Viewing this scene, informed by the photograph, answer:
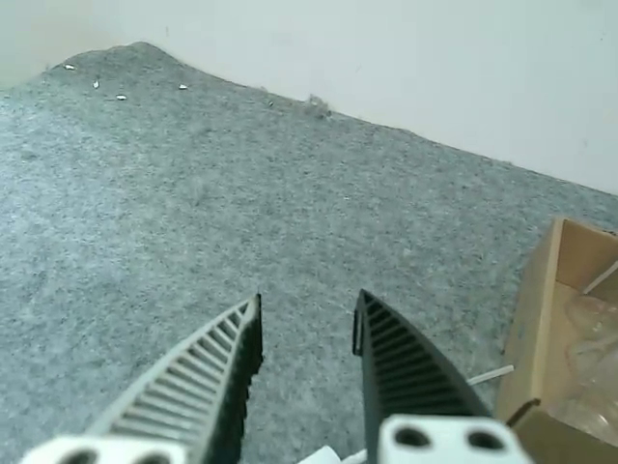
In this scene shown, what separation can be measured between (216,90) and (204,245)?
0.221 m

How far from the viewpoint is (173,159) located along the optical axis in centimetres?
36.6

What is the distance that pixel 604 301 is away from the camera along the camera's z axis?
29.8 centimetres

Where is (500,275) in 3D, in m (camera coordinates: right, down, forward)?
(0.140, 0.029, 0.317)

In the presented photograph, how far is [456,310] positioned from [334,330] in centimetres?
8.6

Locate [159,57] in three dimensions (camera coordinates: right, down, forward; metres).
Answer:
(-0.169, -0.205, 0.505)

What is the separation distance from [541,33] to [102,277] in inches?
15.96

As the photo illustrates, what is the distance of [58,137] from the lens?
37.3cm

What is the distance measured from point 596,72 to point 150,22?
0.499m

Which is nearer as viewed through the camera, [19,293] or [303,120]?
[19,293]

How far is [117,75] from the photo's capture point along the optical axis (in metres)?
0.457

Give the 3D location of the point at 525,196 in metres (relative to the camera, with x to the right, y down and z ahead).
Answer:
(0.195, -0.034, 0.390)

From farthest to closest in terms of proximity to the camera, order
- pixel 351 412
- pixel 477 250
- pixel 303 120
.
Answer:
pixel 303 120 > pixel 477 250 > pixel 351 412

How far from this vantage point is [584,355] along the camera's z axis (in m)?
0.269

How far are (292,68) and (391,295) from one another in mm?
326

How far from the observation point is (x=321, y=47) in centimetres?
48.2

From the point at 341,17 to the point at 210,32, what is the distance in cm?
16.9

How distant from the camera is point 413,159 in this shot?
1.326 feet

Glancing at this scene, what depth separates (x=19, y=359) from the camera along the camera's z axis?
0.238 meters

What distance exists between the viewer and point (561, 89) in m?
0.403

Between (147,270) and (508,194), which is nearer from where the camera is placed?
(147,270)

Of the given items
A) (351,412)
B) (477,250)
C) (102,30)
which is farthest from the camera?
(102,30)

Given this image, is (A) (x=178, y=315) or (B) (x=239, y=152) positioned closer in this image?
(A) (x=178, y=315)
